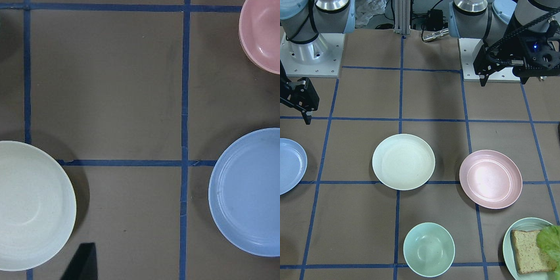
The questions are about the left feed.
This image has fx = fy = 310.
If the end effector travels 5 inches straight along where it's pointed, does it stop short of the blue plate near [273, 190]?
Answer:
yes
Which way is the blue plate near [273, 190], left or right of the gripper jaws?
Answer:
right
